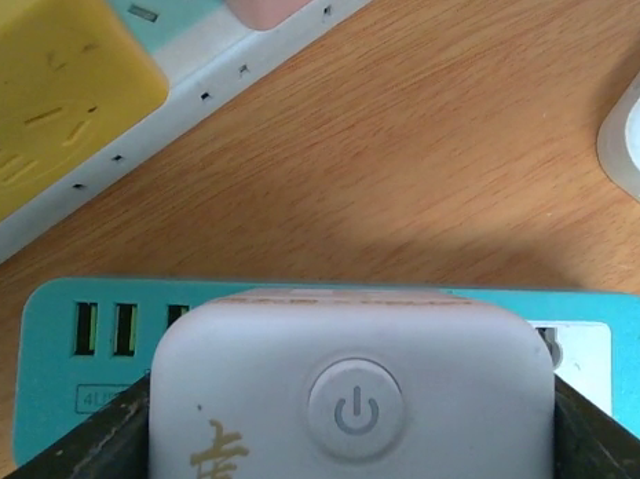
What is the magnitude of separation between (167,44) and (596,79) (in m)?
0.12

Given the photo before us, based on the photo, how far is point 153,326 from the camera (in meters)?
0.12

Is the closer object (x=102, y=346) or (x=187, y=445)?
(x=187, y=445)

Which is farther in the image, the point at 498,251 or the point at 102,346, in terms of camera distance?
the point at 498,251

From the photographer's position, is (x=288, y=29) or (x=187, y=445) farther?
(x=288, y=29)

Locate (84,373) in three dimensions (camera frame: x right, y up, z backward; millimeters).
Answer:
(-53, -30, -125)

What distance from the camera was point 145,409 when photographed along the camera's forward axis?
3.25 inches

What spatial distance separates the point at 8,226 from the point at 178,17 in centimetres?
6.9

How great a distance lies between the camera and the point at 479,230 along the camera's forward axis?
15.5cm

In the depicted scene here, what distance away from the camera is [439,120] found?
0.15 m

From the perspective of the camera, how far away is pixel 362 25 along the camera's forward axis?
156 millimetres

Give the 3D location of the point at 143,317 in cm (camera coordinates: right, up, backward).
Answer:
(-4.0, -1.7, -12.5)

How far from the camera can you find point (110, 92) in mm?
110

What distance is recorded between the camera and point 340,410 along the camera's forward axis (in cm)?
6.9

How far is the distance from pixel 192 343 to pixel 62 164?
0.232 feet

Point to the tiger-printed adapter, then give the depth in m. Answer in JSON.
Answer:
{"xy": [351, 343], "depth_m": 0.072}

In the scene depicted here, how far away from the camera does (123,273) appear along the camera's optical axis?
155 mm

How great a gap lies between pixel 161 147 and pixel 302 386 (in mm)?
105
